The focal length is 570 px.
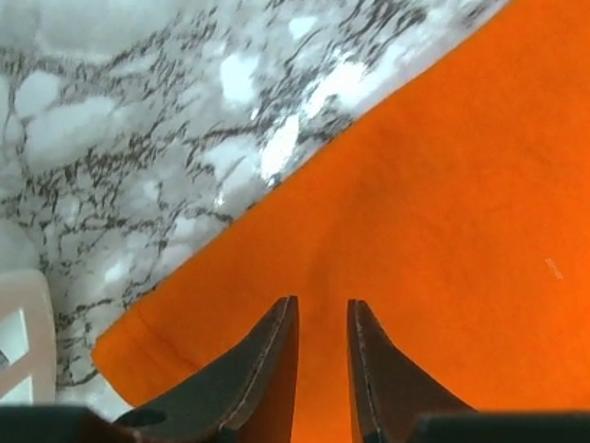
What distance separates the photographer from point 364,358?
0.323 feet

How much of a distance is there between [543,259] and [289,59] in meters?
0.093

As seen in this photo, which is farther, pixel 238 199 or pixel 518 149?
pixel 238 199

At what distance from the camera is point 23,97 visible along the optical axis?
0.176 m

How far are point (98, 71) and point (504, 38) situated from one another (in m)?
0.114

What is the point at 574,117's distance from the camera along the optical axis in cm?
14.8

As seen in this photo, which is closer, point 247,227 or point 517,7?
point 517,7

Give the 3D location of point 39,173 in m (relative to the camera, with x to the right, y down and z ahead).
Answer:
(-0.078, -0.015, 0.182)

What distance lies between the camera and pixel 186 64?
0.165m

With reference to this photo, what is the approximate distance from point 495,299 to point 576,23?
0.080 meters

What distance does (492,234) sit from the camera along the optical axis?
16.0cm

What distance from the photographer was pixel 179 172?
174 millimetres

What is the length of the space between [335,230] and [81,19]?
9.3 centimetres

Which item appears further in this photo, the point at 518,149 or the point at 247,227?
the point at 247,227

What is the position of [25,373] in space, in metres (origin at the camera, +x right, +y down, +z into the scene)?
(-0.076, 0.043, 0.164)

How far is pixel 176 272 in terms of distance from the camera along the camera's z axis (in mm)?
182

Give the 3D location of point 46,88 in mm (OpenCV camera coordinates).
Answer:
(-73, -39, 174)

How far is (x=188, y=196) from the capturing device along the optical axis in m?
0.176

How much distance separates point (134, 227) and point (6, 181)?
43mm

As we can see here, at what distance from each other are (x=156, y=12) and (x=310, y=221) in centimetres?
7.3

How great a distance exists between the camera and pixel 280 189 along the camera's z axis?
169 millimetres
